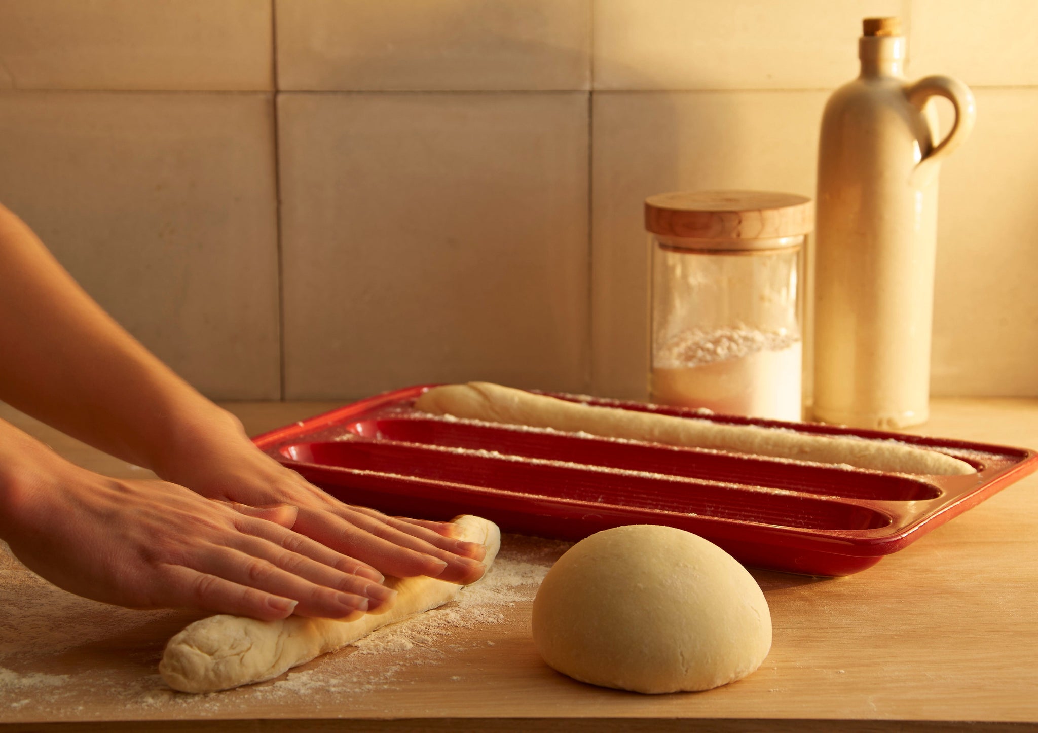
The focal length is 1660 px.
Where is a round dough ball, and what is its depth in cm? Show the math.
Position in the image: (650, 612)
Endpoints: (533, 603), (770, 622)
Span in pixels = sqrt((770 - 533)**2 + (622 - 603)**2) = 238 px
Physical span ~ 11.4 cm
Distance from the camera = focal length * physical span / span in pixels = 1660 * 11.4 / 238 = 79.5 cm
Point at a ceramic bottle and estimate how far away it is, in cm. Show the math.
Position in the image: (880, 236)
Endpoints: (865, 426), (893, 18)
Span in pixels = sqrt((893 - 865)**2 + (426 - 18)**2) = 409 px
Physical span ~ 28.1 cm
Distance from the camera = focal length * physical span / span in pixels = 1660 * 28.1 / 409 = 114.0 cm
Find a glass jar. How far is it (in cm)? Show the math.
Position in the image: (727, 301)
Endpoints: (725, 191), (731, 413)
Span in pixels = sqrt((731 - 725)**2 + (413 - 191)**2) = 222 px
Physical span ~ 15.4 cm
Distance from the camera = focal length * physical span / span in pixels = 1660 * 15.4 / 222 = 115.2 cm
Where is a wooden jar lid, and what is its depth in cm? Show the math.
Position in the image: (729, 214)
Endpoints: (645, 214), (814, 214)
Span in pixels = 814 - 645 = 169 px
Physical span ~ 11.3 cm
Distance from the camera = focal length * physical span / span in pixels = 1660 * 11.3 / 169 = 111.0 cm
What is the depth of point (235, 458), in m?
0.920
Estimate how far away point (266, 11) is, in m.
1.245
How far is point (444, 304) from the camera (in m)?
1.293
